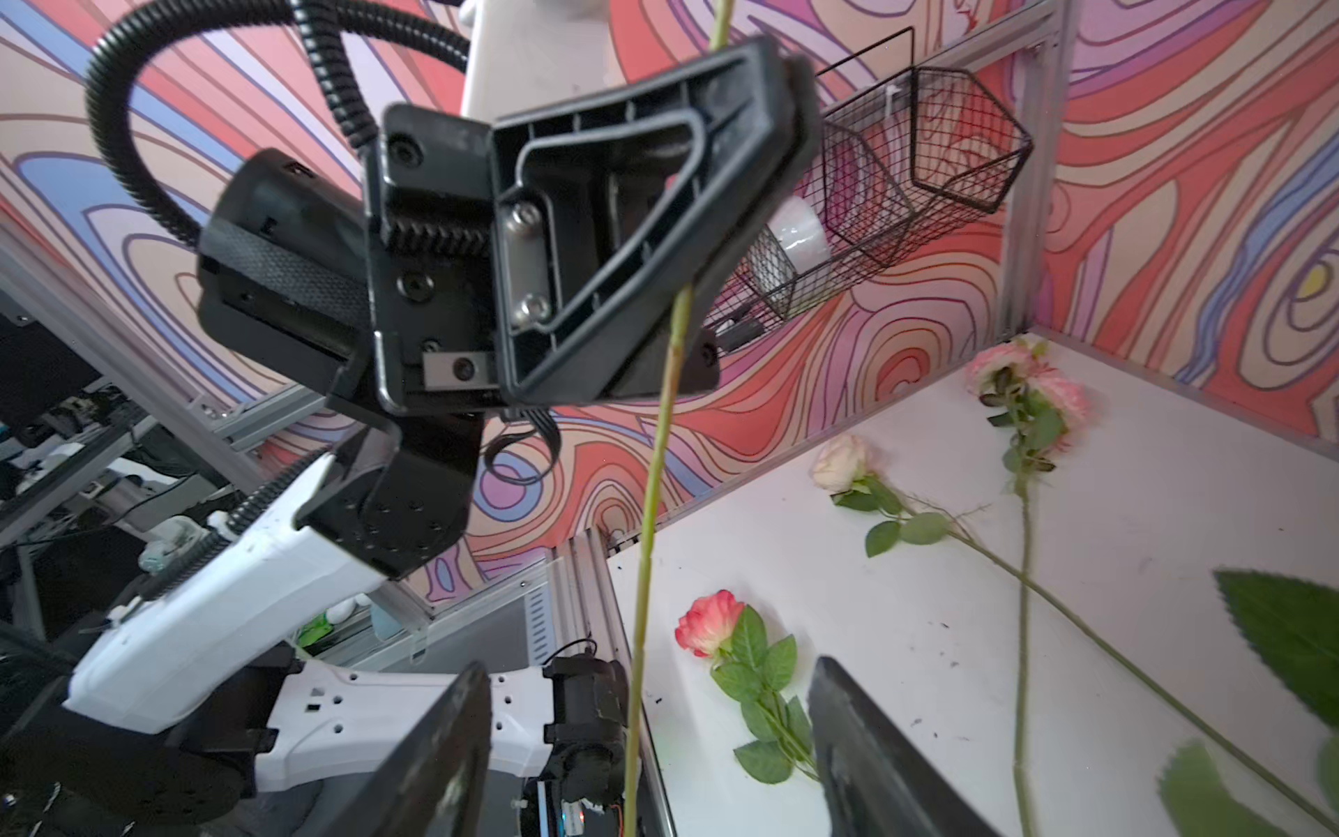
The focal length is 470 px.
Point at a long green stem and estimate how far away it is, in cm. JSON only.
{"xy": [1188, 713], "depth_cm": 36.4}
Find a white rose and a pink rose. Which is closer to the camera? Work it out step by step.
White rose: pixel (839, 466), depth ≈ 58.3 cm
Pink rose: pixel (704, 629), depth ≈ 49.8 cm
Compare the depths: 49.8 < 58.3
Answer: pink rose
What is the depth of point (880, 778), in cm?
7.1
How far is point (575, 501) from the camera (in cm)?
69.1
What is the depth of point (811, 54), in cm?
47.7
